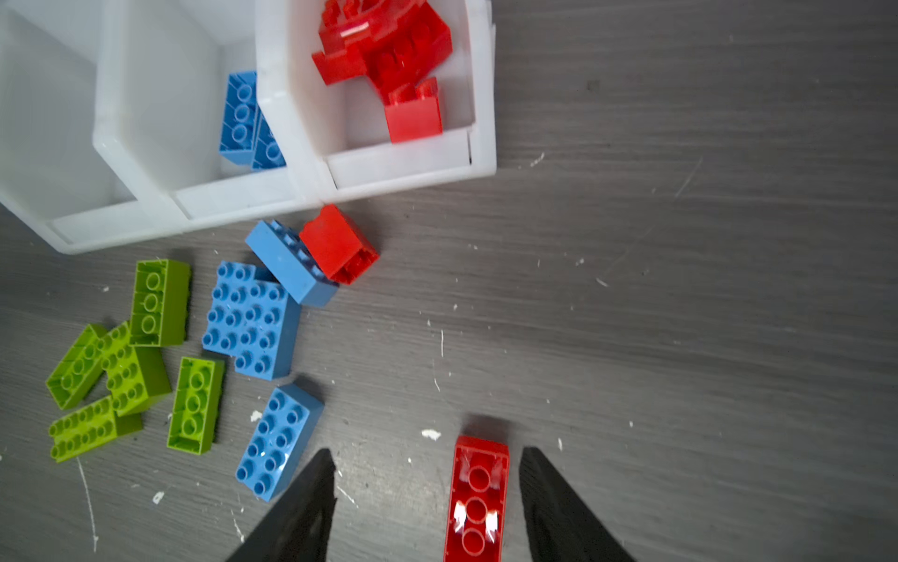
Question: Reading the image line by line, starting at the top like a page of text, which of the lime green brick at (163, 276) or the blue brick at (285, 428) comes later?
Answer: the blue brick

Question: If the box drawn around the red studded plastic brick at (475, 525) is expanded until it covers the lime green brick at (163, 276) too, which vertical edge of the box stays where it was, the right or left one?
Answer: right

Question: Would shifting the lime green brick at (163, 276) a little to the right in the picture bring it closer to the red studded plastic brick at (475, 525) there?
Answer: yes

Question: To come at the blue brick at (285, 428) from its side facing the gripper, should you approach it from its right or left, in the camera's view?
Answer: right

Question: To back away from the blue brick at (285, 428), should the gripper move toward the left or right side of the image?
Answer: right

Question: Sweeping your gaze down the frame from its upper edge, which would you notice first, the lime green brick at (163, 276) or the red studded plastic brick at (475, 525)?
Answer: the lime green brick

